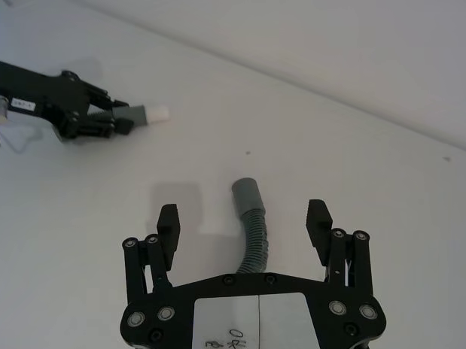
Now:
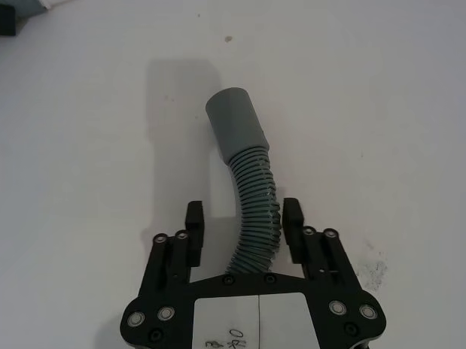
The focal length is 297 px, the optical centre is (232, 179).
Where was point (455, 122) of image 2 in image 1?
[380, 223]
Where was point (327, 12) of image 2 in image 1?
[309, 158]
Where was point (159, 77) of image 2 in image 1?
[215, 180]
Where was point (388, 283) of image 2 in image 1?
hidden
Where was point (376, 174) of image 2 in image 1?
hidden
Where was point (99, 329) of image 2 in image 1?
hidden
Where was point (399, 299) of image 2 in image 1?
hidden
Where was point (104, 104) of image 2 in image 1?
[183, 190]
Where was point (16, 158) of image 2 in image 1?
[131, 211]
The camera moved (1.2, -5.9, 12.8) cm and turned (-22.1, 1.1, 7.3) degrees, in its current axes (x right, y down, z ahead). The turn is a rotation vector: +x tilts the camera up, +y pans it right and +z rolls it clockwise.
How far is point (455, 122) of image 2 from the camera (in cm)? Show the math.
Match in image 1: (380, 223)
Lens distortion: small
Without the rotation = (380, 223) rotated by (22.1, -1.1, -7.3) degrees = (374, 88)
Parallax in x = 374 − 455 = -81 px
Pixels from centre = 374 − 232 = 142 px
Depth = (focal length × move right − pixels from centre × move ahead) ÷ parallax = (297 × 1.2 − 142 × 12.8) ÷ (-81) = (356.4 − 1817.6) ÷ (-81) = -1461.2 ÷ (-81) = 18.0 cm
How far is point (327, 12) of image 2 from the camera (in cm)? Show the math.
Match in image 1: (309, 158)
Lens distortion: small
Without the rotation = (309, 158) rotated by (22.1, -1.1, -7.3) degrees = (300, 23)
Parallax in x = 300 − 327 = -27 px
Pixels from centre = 300 − 232 = 68 px
Depth = (focal length × move right − pixels from centre × move ahead) ÷ parallax = (297 × 1.2 − 68 × 12.8) ÷ (-27) = (356.4 − 870.4) ÷ (-27) = -514 ÷ (-27) = 19.0 cm
